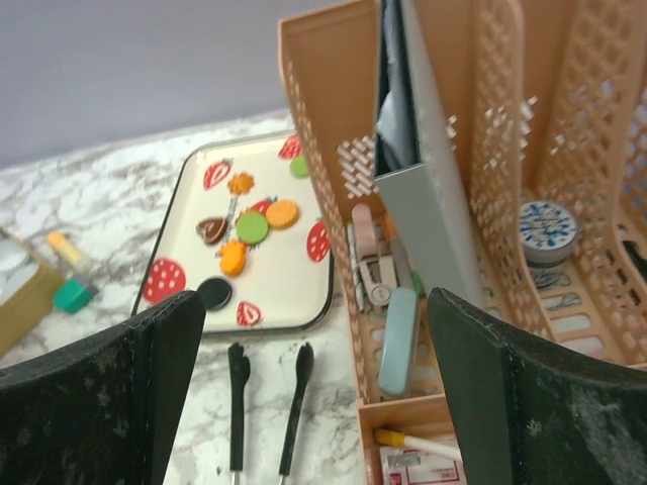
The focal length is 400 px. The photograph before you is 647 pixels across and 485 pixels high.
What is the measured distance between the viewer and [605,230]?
353mm

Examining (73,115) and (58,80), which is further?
(73,115)

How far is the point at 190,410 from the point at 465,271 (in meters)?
0.36

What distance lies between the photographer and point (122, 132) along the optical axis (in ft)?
2.56

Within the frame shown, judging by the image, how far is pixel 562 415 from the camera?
0.202ft

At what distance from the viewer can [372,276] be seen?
0.45 meters

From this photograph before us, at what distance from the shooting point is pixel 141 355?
0.334 ft

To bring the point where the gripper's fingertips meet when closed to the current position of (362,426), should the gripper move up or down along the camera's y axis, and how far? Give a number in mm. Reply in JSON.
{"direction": "down", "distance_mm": 128}

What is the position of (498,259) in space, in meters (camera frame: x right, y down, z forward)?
(0.178, 0.014, 0.407)

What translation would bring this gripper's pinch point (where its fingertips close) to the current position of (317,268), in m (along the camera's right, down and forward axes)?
(-0.005, 0.009, 0.350)

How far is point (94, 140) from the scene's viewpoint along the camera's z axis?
79.8cm

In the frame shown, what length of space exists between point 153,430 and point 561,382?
101 millimetres

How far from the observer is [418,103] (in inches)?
6.73

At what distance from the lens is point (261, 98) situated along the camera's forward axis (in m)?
0.72

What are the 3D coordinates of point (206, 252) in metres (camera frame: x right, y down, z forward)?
(-0.170, 0.009, 0.560)

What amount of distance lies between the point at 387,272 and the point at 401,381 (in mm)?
129

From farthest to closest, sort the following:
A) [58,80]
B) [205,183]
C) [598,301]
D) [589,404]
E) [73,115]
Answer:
1. [73,115]
2. [58,80]
3. [205,183]
4. [598,301]
5. [589,404]

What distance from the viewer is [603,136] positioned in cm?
32.7

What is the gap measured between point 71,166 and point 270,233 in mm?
511

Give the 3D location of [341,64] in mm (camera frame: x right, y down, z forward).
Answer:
(13, -163, 355)

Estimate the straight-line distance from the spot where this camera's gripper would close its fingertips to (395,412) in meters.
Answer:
0.22

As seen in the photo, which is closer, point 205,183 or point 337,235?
point 337,235

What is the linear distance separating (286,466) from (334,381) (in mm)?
93

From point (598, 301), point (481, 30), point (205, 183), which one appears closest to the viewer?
point (481, 30)

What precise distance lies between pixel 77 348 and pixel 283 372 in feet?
1.19

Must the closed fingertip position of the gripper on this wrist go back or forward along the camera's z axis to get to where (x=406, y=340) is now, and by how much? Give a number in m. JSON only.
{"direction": "forward", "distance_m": 0.225}

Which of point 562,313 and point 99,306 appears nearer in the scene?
point 562,313
